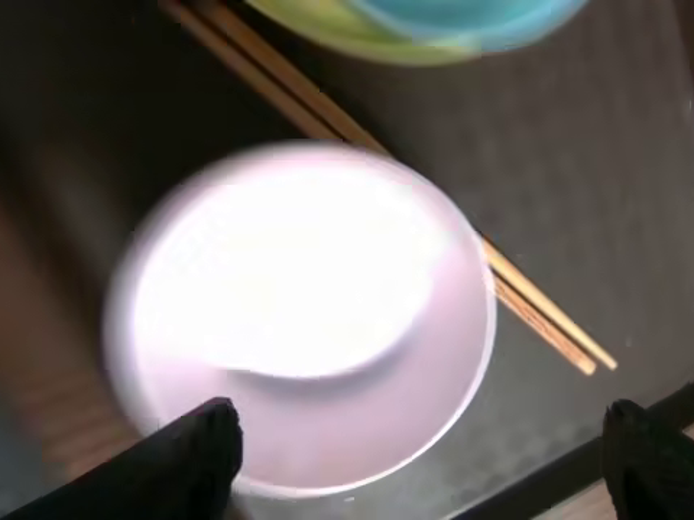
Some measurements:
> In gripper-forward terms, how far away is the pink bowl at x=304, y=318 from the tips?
0.081 m.
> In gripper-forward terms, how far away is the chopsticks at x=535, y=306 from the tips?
0.122 m.
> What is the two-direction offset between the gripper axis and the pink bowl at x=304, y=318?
0.042 m to the left, 0.027 m down.
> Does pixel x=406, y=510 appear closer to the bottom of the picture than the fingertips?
Yes.
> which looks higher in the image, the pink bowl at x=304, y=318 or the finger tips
The pink bowl at x=304, y=318.
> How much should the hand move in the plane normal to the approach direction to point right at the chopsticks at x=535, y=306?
0.058 m to the right, 0.047 m down.
